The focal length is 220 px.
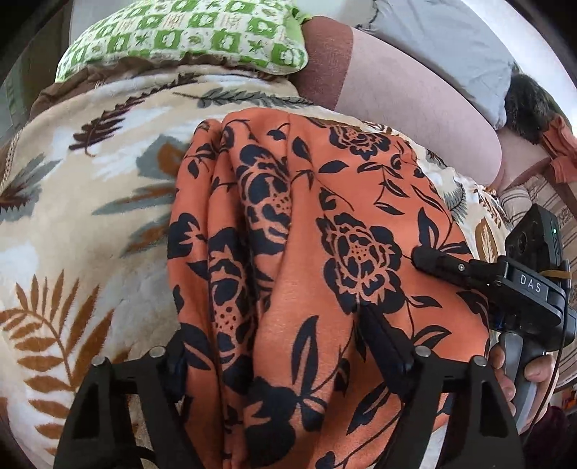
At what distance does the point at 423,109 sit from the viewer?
37.0 centimetres

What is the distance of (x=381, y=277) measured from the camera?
121 mm

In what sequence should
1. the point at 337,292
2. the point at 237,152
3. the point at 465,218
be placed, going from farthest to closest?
the point at 465,218 > the point at 237,152 > the point at 337,292

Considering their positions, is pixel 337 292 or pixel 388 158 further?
pixel 388 158

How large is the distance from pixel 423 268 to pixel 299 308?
0.102 m

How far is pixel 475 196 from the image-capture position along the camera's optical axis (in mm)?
365

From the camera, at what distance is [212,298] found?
3.80 inches

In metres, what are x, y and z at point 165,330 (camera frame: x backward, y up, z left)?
(-0.106, -0.046, 0.069)

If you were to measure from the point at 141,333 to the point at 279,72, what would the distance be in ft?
1.256

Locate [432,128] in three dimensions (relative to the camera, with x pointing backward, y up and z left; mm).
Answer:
(-396, 294, -353)

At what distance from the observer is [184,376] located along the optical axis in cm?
7.1

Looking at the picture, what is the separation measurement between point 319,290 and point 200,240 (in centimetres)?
6.6

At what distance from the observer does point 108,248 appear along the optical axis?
0.115 m

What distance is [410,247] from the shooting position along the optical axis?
140 millimetres

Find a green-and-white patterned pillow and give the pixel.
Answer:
(188,36)

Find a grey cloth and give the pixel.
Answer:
[451,40]

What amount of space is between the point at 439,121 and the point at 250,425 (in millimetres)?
632

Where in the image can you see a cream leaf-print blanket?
(90, 224)

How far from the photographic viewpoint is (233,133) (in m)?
0.126

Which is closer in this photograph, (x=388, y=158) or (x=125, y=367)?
(x=125, y=367)
